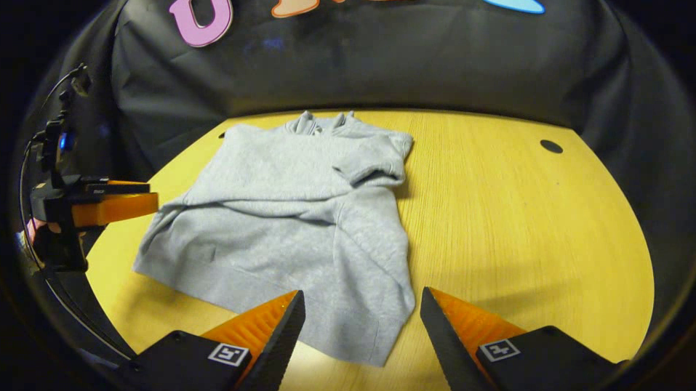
What's the camera's distance to pixel [214, 177] in mm? Digits only.
337

What's the camera's distance to pixel [252, 49] in mm? Digits only.
469

What's the camera's distance to pixel [341, 38] in mm? Digits only.
430

What's the camera's distance to pixel [377, 147] in mm? Digits only.
322

